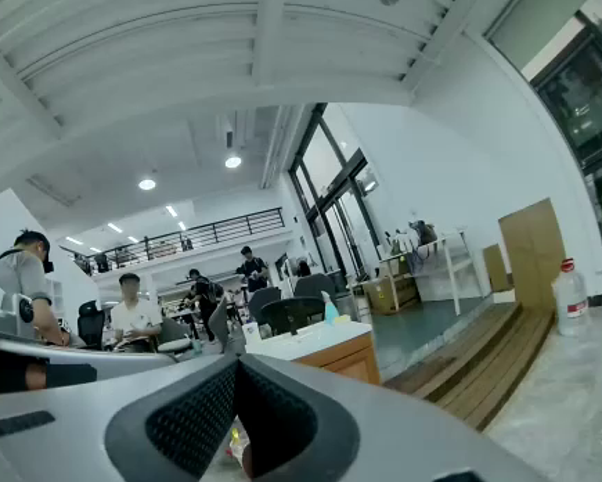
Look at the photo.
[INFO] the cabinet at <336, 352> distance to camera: 0.91 m
